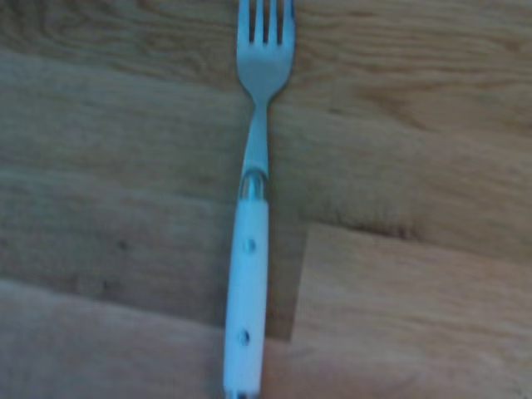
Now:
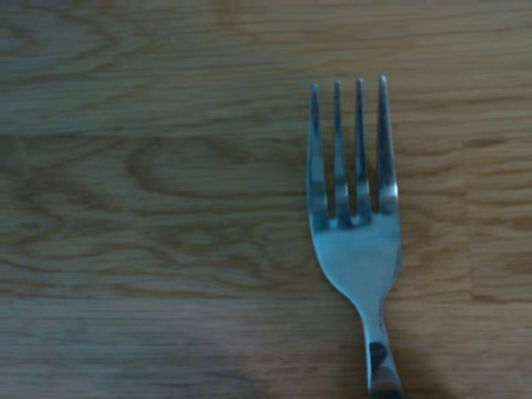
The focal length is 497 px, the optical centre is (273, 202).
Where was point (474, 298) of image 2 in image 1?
[330, 109]
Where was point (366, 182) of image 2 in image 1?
[277, 25]
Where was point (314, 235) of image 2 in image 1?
[238, 52]
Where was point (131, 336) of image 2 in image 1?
[115, 93]
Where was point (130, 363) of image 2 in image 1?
[111, 108]
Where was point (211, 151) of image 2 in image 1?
out of view
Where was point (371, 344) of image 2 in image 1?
[255, 120]
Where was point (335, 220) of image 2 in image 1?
[252, 45]
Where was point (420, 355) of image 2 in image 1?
[286, 136]
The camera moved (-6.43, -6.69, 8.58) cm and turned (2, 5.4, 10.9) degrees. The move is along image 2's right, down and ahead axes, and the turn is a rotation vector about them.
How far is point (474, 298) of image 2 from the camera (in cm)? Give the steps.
Match in image 1: (330, 109)
Lens distortion: small
With the camera's turn undone = (330, 109) rotated by (-2, -5.4, -10.9) degrees = (266, 123)
Parallax in x = 266 − 474 = -208 px
Pixels from centre = 266 − 273 = -7 px
Depth = (focal length × move right − pixels from centre × move ahead) / parallax = (497 × (-6.43) − (-7) × 8.58) / (-208) = (-3195.71 − (-60.06)) / (-208) = -3135.65 / (-208) = 15.1 cm
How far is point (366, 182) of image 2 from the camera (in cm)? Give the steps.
Match in image 1: (277, 25)
Lens distortion: small
With the camera's turn undone = (277, 25) rotated by (-2, -5.4, -10.9) degrees = (199, 50)
Parallax in x = 199 − 366 = -167 px
Pixels from centre = 199 − 273 = -74 px
Depth = (focal length × move right − pixels from centre × move ahead) / parallax = (497 × (-6.43) − (-74) × 8.58) / (-167) = (-3195.71 − (-634.92)) / (-167) = -2560.79 / (-167) = 15.3 cm
